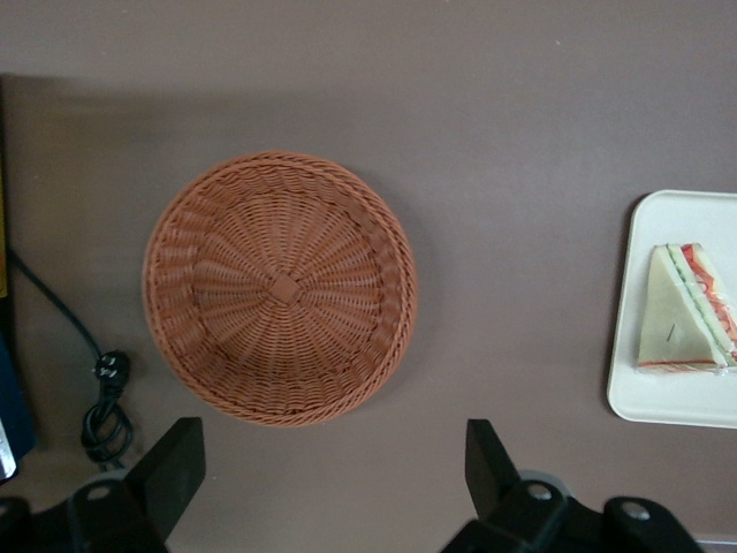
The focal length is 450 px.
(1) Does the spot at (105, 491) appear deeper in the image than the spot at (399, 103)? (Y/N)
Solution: N
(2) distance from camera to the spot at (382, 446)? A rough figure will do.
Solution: about 22 in
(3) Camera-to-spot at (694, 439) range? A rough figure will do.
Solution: about 21 in
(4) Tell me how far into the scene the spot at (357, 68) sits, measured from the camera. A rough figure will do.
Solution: about 19 in
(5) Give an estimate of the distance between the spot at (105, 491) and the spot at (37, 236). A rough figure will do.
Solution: about 22 in
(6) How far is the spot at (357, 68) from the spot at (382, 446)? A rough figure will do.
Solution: about 17 in
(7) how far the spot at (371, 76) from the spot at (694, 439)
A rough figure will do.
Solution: about 22 in
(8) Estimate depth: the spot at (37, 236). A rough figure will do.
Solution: about 21 in
